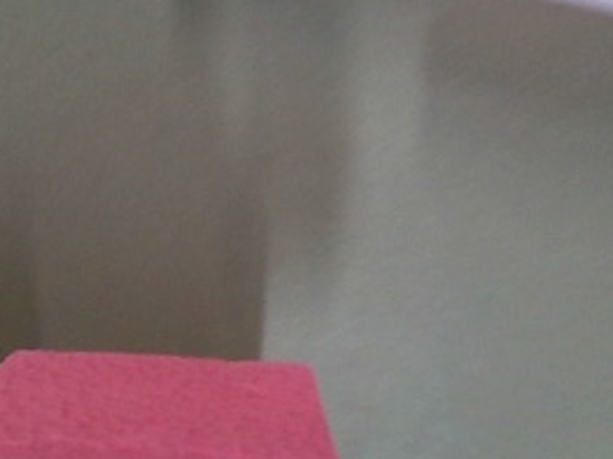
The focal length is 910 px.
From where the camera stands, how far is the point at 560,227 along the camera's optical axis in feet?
0.727

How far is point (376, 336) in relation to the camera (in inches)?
8.71

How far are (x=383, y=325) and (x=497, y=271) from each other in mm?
30

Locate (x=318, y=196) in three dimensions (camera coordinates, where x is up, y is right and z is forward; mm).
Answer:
(8, 2, 213)

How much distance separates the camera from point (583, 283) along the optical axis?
8.87 inches

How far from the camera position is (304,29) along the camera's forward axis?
0.205 metres

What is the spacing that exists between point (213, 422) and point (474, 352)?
104 millimetres

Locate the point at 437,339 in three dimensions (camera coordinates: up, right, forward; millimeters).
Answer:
(-27, 31, 223)

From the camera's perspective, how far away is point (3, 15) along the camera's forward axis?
0.642 ft

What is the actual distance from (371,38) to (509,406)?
3.78 inches

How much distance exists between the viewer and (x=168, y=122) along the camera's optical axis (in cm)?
20.5

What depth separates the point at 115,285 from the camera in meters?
0.211

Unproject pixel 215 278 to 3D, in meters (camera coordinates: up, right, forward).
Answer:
(-0.012, -0.022, 0.213)

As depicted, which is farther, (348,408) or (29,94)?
(348,408)

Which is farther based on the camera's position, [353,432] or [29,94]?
[353,432]

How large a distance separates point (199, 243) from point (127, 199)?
0.78 inches

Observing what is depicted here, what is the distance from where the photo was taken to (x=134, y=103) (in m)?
0.203

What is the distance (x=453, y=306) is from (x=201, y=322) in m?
0.060

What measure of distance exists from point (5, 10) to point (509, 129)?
0.118 meters

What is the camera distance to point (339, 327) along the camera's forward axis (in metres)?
0.220
